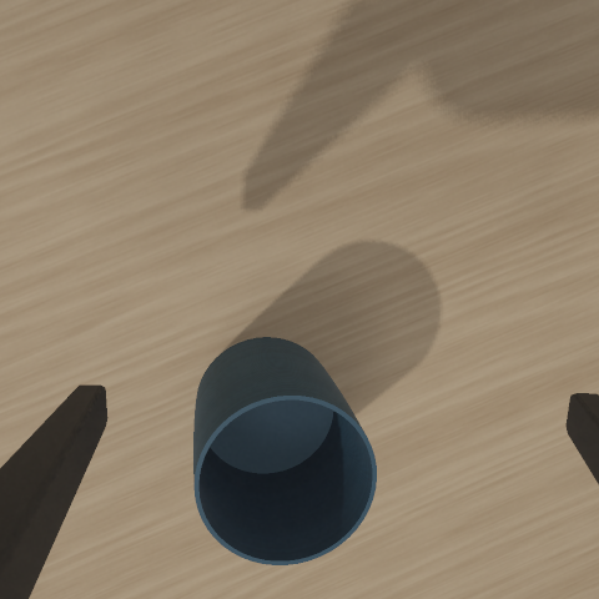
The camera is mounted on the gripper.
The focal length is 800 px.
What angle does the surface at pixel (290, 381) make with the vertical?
Approx. 0 deg
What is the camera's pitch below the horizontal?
Approx. 74 deg
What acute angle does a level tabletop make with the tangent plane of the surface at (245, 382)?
Approx. 90 deg
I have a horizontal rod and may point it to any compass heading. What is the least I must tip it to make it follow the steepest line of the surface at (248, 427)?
Approx. 0 deg
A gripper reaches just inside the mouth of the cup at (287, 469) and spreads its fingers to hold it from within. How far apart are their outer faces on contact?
Approx. 4.3 centimetres
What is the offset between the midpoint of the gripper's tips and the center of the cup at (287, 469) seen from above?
Approx. 2.9 centimetres
